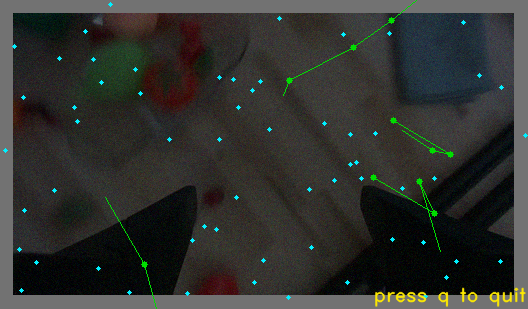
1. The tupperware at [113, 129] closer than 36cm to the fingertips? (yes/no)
Yes
